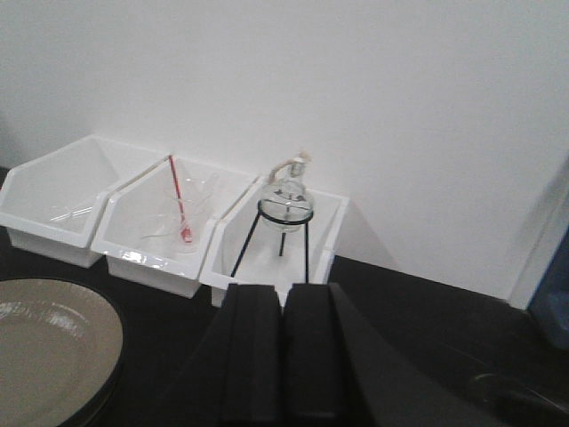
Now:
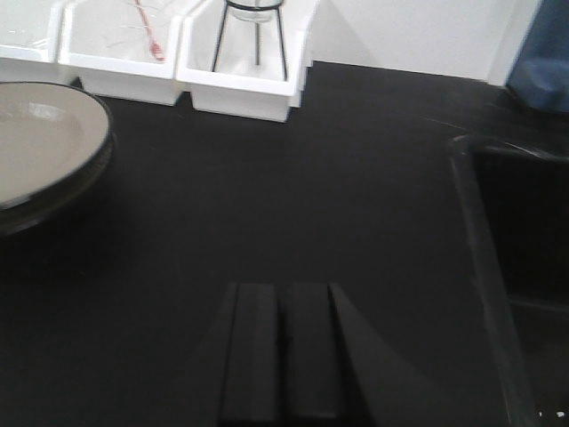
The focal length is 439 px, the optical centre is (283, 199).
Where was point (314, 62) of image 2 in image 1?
[335, 257]
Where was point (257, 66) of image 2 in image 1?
[280, 257]
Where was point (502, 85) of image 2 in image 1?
[524, 309]
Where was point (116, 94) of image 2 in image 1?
[139, 281]
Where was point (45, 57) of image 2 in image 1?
[80, 242]
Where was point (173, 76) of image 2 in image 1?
[197, 278]
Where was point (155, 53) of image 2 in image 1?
[185, 237]
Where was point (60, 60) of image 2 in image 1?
[92, 247]
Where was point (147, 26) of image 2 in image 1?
[182, 211]
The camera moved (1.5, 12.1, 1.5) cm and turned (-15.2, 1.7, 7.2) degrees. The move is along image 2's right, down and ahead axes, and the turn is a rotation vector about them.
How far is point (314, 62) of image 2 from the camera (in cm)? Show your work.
Match in image 1: (335, 257)
Lens distortion: small
With the camera's turn undone = (335, 257) rotated by (15.2, -1.7, -7.2) degrees = (321, 134)
Parallax in y = 134 − 62 = 72 px
Pixels from centre = 134 − 199 = -65 px
Depth = (focal length × move down − pixels from centre × move ahead) ÷ parallax = (439 × 12.1 − (-65) × 1.5) ÷ 72 = (5311.9 − (-97.5)) ÷ 72 = 5409.4 ÷ 72 = 75.1 cm
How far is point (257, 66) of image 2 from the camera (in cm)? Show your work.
Match in image 1: (280, 257)
Lens distortion: small
With the camera's turn undone = (280, 257) rotated by (15.2, -1.7, -7.2) degrees = (267, 141)
Parallax in y = 141 − 66 = 75 px
Pixels from centre = 141 − 199 = -58 px
Depth = (focal length × move down − pixels from centre × move ahead) ÷ parallax = (439 × 12.1 − (-58) × 1.5) ÷ 75 = (5311.9 − (-87)) ÷ 75 = 5398.9 ÷ 75 = 72.0 cm
